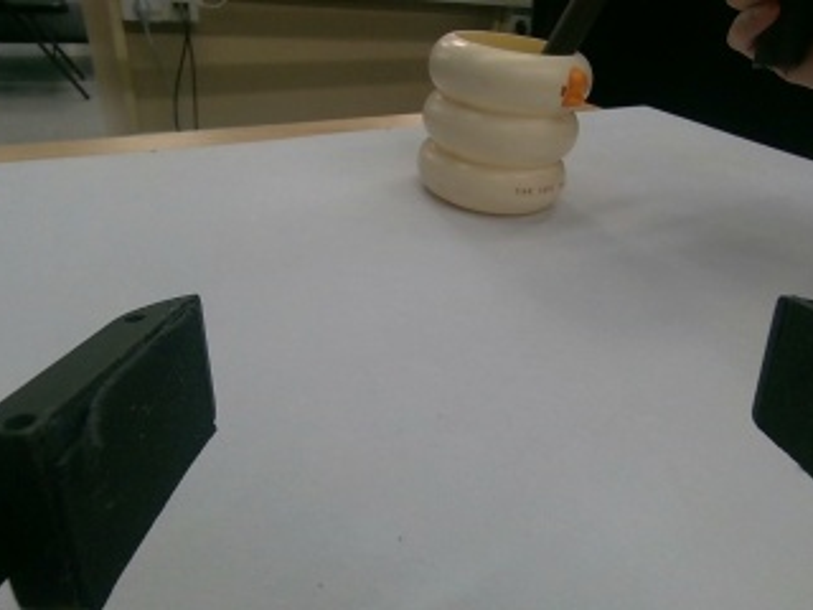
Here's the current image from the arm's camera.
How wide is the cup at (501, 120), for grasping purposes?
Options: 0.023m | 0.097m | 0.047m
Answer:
0.097m
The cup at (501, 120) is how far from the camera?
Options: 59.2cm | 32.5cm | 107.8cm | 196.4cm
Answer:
32.5cm
